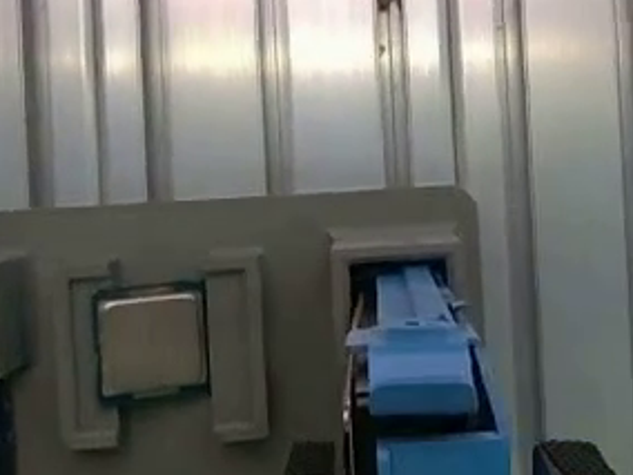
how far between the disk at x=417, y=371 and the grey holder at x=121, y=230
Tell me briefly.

Around 17.4 centimetres, point to point.

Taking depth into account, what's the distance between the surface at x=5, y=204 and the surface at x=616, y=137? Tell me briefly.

Estimated: 20.6 centimetres.

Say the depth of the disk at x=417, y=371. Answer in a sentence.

That's 14.0 centimetres.

